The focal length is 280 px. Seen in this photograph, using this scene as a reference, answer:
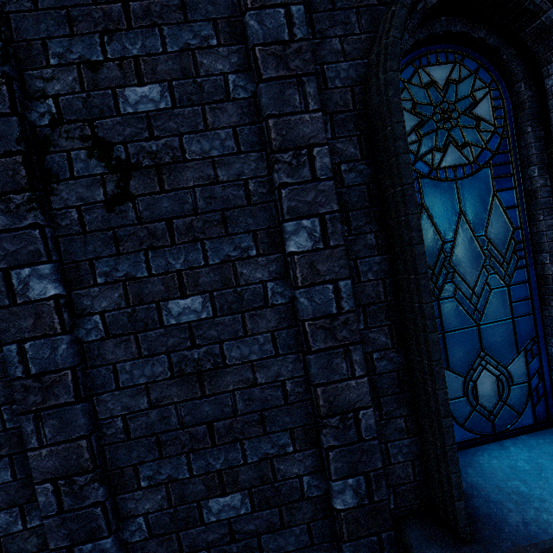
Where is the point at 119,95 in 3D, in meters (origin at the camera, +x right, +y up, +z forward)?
(-1.08, 1.25, 1.91)

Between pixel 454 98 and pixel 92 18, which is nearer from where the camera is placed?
pixel 92 18

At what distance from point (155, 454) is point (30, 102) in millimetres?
2588

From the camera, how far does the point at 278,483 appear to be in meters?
2.08

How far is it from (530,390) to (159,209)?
3.71m

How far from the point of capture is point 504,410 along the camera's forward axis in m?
2.66

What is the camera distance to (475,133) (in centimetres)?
255

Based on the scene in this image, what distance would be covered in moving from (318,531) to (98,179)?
3.06 meters

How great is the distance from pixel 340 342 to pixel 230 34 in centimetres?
234

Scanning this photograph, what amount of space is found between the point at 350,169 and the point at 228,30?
51.1 inches

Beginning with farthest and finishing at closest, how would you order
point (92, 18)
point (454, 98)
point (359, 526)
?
point (454, 98), point (359, 526), point (92, 18)

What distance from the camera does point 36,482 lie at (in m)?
1.88

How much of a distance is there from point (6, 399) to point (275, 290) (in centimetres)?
200

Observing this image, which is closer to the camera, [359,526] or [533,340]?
[359,526]

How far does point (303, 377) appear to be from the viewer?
6.81 feet

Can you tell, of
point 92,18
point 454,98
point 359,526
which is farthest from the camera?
point 454,98

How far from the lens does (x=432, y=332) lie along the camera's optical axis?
1854mm

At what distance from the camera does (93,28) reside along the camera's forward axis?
1.88 meters

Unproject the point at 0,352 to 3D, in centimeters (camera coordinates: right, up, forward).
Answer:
(-189, -52, 189)

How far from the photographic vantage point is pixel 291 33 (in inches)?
75.7

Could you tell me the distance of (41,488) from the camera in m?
1.88

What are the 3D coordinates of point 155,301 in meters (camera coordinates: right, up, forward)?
(-0.86, -0.18, 1.97)
